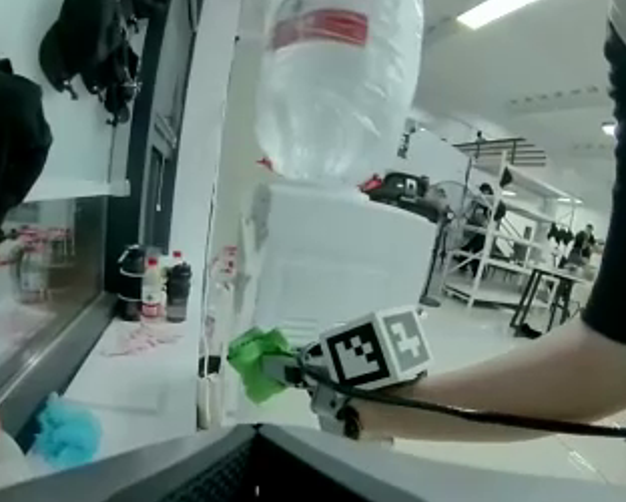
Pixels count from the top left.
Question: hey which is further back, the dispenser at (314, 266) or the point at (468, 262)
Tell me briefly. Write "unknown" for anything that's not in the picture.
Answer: Farther: the point at (468, 262)

